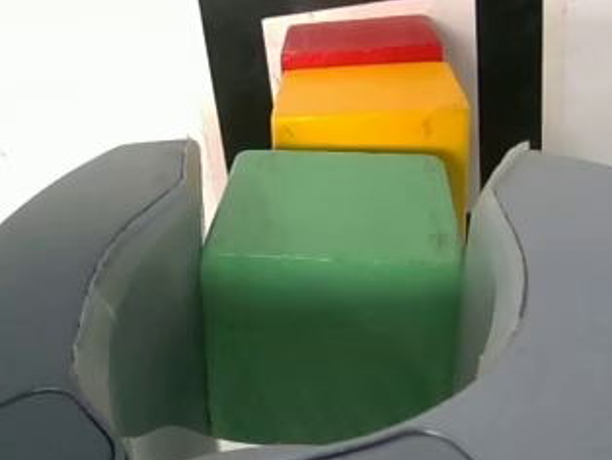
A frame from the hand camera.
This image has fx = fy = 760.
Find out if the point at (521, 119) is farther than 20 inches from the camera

No.

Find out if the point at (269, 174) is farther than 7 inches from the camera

No.

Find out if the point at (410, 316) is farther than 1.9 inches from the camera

Yes.

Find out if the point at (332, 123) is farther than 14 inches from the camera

No.

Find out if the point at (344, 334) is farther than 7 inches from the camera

No.

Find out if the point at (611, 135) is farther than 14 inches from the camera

No.

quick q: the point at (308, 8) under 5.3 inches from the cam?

No.

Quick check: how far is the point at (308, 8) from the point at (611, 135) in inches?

3.9 inches.

